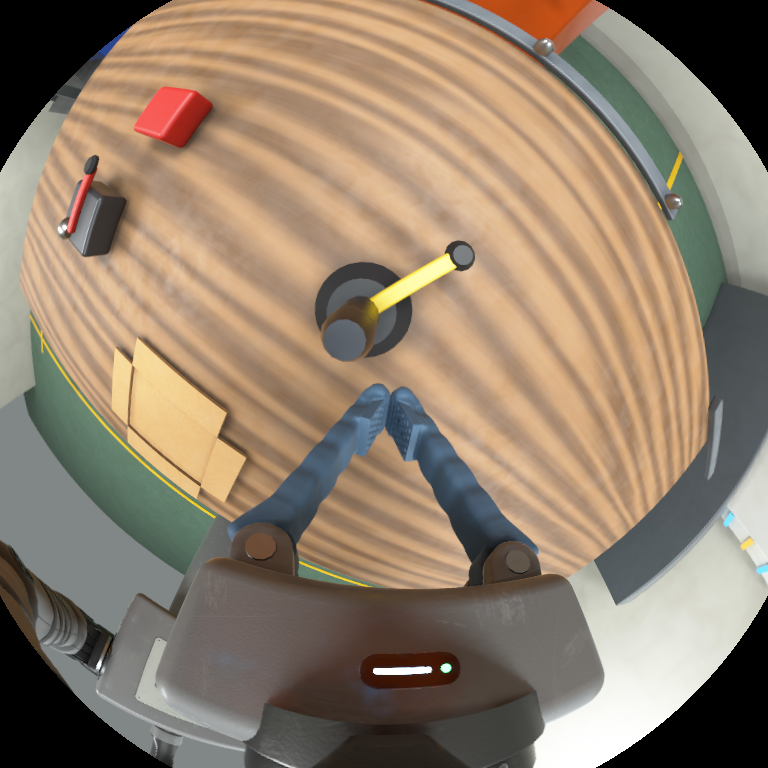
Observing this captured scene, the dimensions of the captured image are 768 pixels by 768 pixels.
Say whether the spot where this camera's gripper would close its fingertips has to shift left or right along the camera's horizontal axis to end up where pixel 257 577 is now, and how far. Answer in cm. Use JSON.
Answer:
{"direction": "left", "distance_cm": 3.0}

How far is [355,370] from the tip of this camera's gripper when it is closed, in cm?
11.0

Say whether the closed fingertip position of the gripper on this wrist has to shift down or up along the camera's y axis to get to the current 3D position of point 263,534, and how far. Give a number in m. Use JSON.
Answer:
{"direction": "down", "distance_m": 0.028}

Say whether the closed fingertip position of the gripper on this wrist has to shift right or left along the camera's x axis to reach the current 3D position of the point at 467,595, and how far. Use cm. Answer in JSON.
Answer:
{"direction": "right", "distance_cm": 1.7}

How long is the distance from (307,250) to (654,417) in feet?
2.03

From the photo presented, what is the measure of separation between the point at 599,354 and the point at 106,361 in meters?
0.76

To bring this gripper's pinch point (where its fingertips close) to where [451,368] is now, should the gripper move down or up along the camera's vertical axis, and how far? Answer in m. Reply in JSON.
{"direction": "up", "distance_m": 0.031}

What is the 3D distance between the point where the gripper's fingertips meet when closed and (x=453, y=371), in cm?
12.7

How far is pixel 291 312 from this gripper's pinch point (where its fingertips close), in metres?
0.15

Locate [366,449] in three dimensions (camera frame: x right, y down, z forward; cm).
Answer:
(-1.0, 3.6, 14.2)

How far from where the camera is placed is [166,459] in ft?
1.09

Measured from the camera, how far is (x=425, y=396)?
0.29m

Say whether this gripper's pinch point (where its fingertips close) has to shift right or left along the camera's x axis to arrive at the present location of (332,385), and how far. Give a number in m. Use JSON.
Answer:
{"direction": "left", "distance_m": 0.059}

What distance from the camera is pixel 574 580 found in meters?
1.53

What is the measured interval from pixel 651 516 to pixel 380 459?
6.417ft

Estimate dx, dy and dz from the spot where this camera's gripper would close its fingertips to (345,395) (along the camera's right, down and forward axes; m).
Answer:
(-0.045, -0.002, 0.113)

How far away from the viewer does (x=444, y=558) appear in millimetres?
431

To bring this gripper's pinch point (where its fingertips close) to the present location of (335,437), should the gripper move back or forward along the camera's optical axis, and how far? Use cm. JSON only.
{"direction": "back", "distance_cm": 5.9}

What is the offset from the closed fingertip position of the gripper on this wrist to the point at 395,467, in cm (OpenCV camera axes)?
(1.2, 9.3, 15.4)

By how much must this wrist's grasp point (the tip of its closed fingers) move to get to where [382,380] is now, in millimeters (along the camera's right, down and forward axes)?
(-4, -18, 106)
